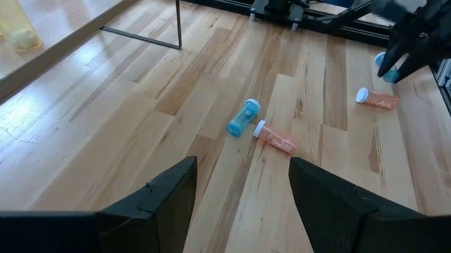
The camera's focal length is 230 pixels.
If the camera's view of one object were obstructed by the other after lining them up, which would be doing the obstructing, the yellow bottle at (17, 31) or the blue bottle at (243, 118)?
The yellow bottle.
Which side of the frame should the arm head for if it wants to avoid the yellow bottle at (17, 31): right or left?
Right.
If the camera may only move in a straight line, which of the yellow bottle at (17, 31) or the blue bottle at (243, 118) is the longer trip to bump?
The blue bottle.
If this photo were mirrored left to right, would the yellow bottle at (17, 31) end up on the left half?
No.
Suppose the image is rotated 180 degrees. Which of the yellow bottle at (17, 31) or the blue bottle at (243, 118) would end up nearer the top edge?
The blue bottle.
Reading the photo as a north-up map, which of the yellow bottle at (17, 31) or the blue bottle at (243, 118) would you reach first when walking in from its northern edge?
The yellow bottle.
